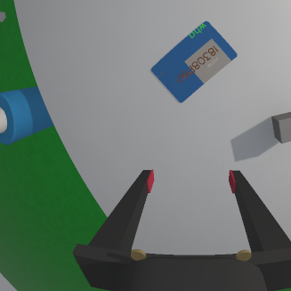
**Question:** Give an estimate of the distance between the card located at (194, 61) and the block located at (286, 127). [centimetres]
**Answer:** 12.5 centimeters.

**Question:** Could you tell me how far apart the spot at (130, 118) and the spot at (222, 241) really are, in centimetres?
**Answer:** 22.6 centimeters.

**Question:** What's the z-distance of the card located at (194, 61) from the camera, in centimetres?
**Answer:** 21.2 centimeters.

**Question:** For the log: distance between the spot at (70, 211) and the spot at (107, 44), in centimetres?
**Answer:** 146.4 centimeters.

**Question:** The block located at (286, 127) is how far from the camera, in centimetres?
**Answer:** 18.0 centimeters.

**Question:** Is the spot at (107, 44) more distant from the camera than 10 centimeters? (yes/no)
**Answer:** Yes.

